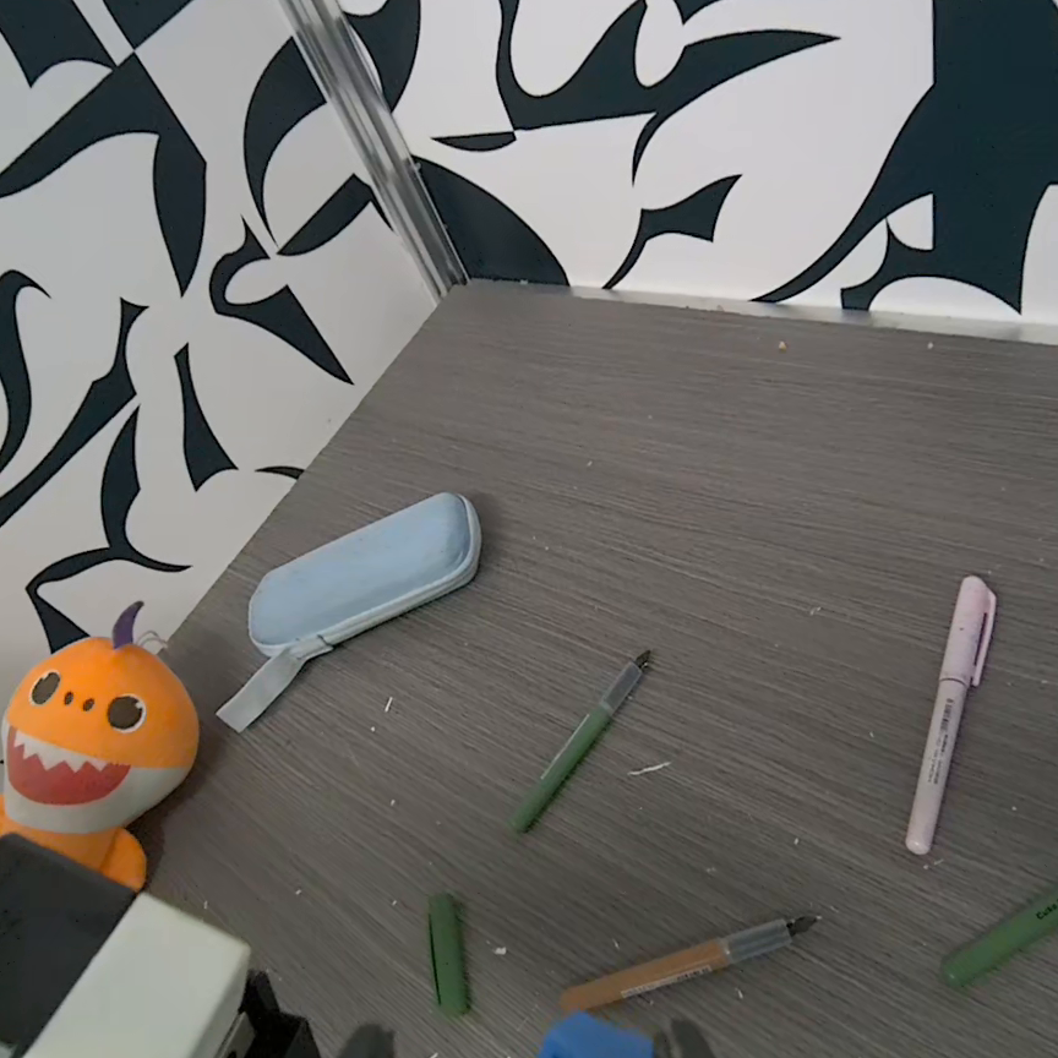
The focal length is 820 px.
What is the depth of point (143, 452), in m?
0.690
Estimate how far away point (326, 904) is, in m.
0.480
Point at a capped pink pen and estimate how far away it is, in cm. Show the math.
Pixel: (948, 716)
Opposite edges: (920, 855), (983, 578)
Apparent size = √((983 - 920)² + (855 - 578)²) = 284 px
True size ≈ 13.7 cm
Distance = focal length · true size / apparent size = 820 · 13.7 / 284 = 39.6 cm
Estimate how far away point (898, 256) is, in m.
0.556
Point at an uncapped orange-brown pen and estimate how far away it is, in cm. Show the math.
Pixel: (692, 961)
Opposite edges: (561, 1006), (817, 921)
Apparent size = √((817 - 561)² + (1006 - 921)²) = 270 px
True size ≈ 12.5 cm
Distance = focal length · true size / apparent size = 820 · 12.5 / 270 = 38.0 cm
